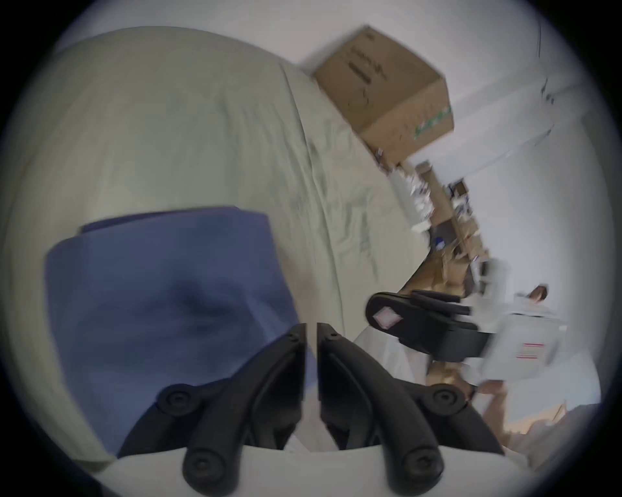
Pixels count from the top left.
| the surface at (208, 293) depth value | 15 cm |
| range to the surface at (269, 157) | 27 cm |
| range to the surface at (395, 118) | 62 cm |
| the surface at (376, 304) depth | 17 cm |
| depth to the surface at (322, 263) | 26 cm |
